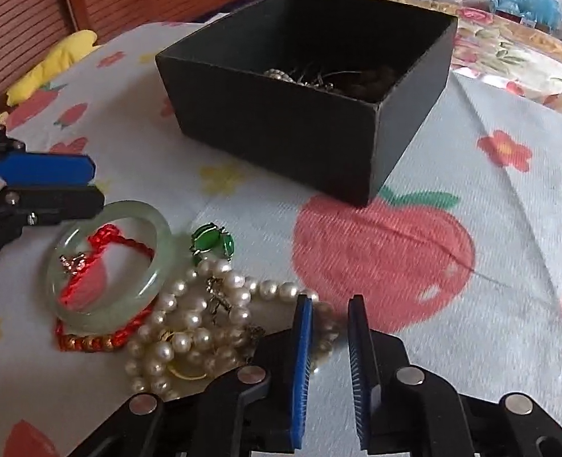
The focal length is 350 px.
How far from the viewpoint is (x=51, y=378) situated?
0.124 metres

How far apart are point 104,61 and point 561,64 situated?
3.877 feet

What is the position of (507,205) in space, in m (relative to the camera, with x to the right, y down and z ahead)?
(0.111, -0.011, 0.147)

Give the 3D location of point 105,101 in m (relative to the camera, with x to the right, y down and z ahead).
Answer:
(-0.153, -0.105, 0.259)

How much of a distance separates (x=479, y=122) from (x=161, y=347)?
211 millimetres

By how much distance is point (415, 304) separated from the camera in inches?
4.96

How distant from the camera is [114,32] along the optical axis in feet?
2.538

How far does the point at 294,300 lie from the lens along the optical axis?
0.430 ft

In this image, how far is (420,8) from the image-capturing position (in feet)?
0.563

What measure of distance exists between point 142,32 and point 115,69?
0.326 ft

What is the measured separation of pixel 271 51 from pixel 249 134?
106 mm

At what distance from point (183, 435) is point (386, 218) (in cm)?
12.1

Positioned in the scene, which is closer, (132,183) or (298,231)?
(298,231)

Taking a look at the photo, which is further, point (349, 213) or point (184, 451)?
point (349, 213)

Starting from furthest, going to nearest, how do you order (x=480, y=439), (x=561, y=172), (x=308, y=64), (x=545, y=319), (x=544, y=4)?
(x=544, y=4)
(x=308, y=64)
(x=561, y=172)
(x=545, y=319)
(x=480, y=439)

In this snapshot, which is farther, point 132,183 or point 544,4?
point 544,4

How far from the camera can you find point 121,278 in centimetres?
15.1

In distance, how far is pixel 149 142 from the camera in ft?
0.690

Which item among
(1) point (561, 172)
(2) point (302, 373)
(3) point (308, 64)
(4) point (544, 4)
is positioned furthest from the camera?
(4) point (544, 4)

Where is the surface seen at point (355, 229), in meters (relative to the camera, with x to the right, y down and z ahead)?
(0.033, 0.001, 0.151)

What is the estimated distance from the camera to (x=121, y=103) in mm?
250

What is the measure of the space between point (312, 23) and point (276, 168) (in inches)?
5.20

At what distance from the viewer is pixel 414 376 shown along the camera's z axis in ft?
0.239
